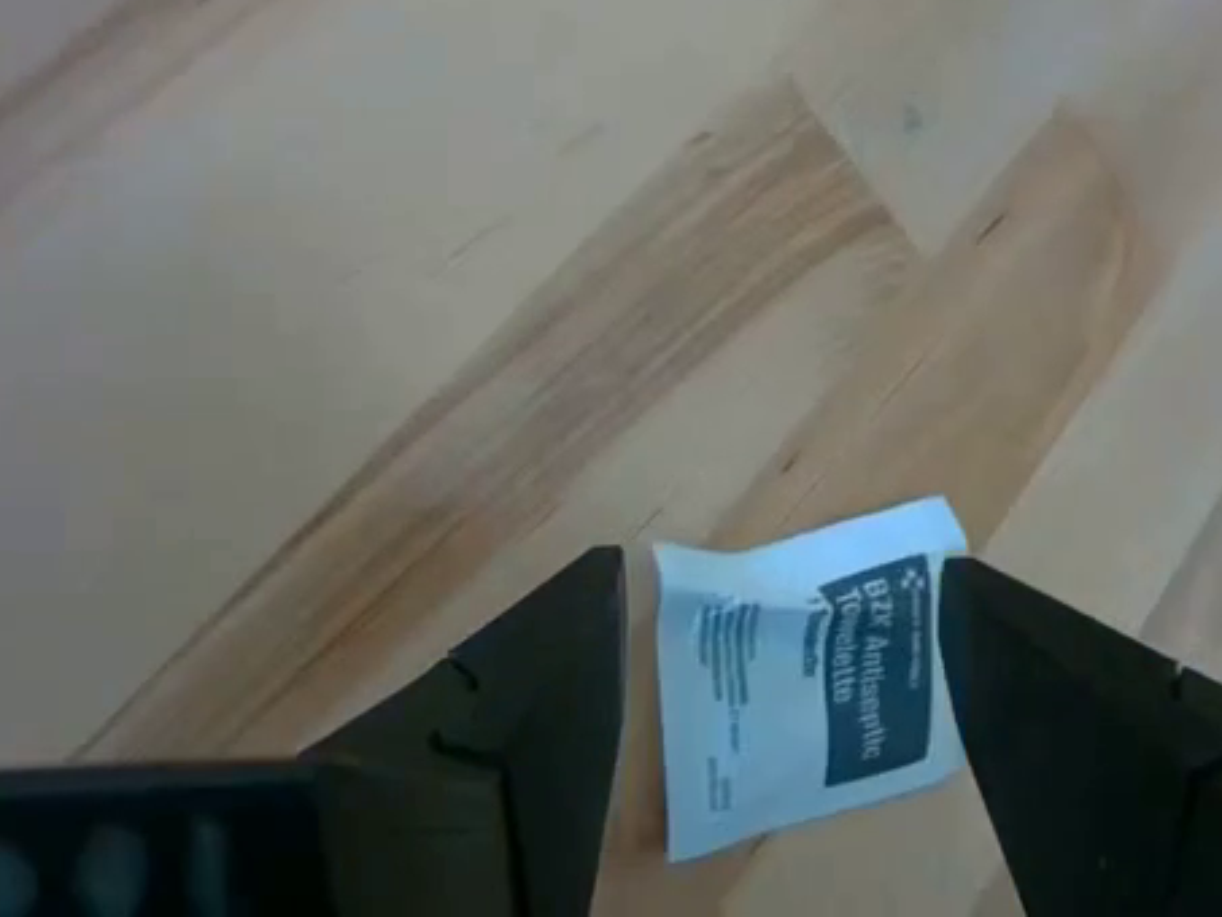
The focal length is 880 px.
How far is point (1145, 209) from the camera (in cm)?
17.6
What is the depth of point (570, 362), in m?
0.125
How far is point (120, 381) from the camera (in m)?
0.101
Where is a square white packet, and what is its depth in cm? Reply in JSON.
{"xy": [807, 672], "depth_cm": 13.9}
